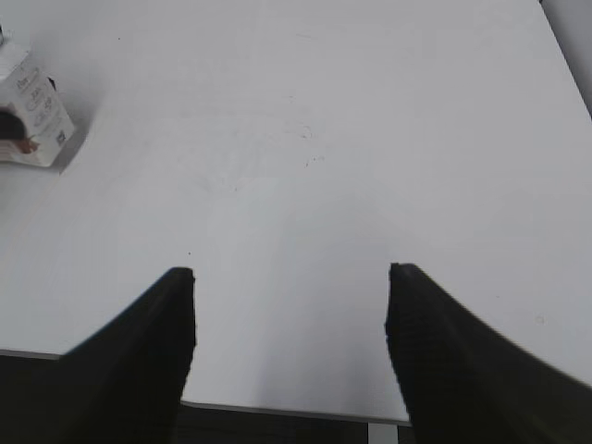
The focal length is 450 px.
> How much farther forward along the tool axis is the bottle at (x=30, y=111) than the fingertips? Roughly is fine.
About 28 centimeters
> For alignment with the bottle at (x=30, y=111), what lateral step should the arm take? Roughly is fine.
Left 21 centimeters
